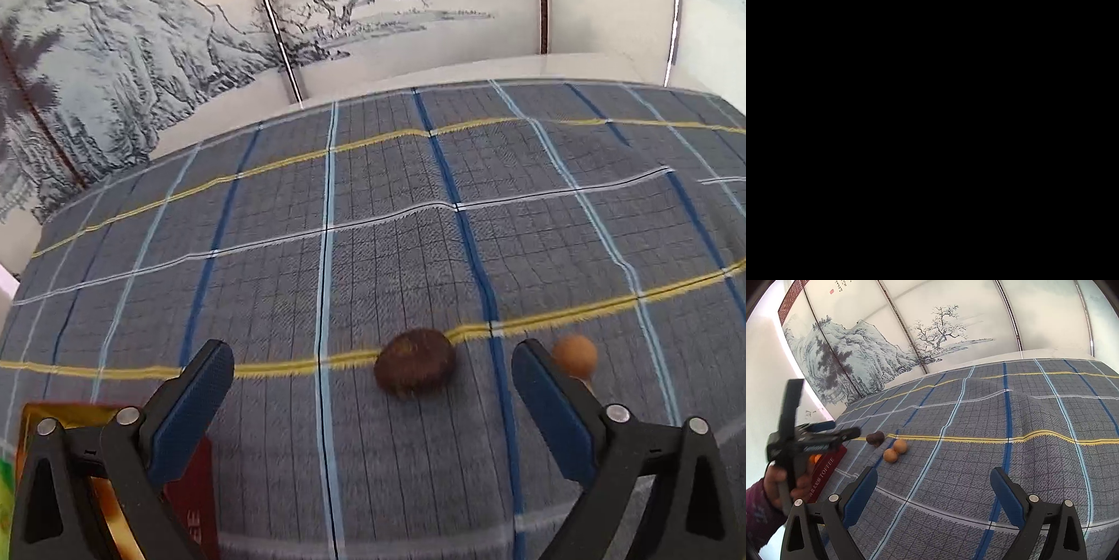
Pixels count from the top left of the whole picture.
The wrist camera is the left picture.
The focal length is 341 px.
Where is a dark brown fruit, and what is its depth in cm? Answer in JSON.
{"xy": [414, 361], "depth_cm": 15.3}
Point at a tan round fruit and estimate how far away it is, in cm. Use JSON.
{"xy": [574, 354], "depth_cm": 14.1}
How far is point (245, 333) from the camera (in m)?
0.210
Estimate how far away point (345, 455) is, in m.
0.149
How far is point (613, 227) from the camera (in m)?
0.206
